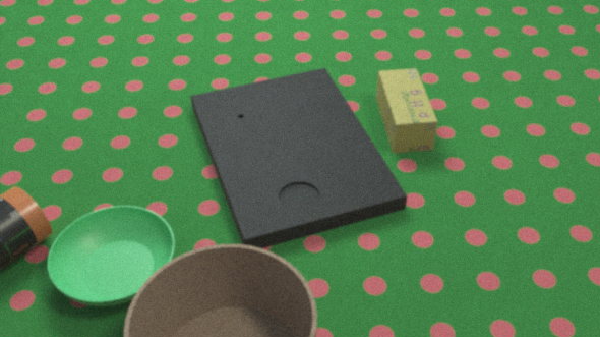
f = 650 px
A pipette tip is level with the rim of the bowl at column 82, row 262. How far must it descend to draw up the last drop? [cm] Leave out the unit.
2.2
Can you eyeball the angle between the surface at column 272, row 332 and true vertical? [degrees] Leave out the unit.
90
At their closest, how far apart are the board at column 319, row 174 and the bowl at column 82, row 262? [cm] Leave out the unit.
5.5
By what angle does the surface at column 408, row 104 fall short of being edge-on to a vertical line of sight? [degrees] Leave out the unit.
90
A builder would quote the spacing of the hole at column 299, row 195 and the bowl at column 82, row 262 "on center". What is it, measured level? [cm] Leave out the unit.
16.5
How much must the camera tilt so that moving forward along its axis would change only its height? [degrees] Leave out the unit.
46
